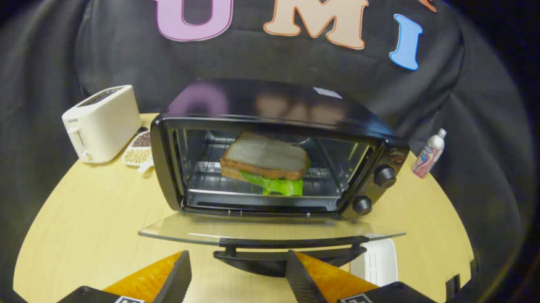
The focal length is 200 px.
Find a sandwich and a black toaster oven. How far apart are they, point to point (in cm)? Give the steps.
Sandwich: at (262, 161), depth ≈ 29.1 cm
Black toaster oven: at (306, 116), depth ≈ 22.7 cm
Difference in the image plane ≈ 7.6 cm
Depth difference = 29.1 - 22.7 = 6.4 cm
Distance = sqrt(difference in the image plane^2 + depth difference^2) = sqrt(7.6^2 + 6.4^2) = 9.9 cm
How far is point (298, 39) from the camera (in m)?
0.477
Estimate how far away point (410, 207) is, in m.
0.372
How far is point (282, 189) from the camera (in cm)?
27.3
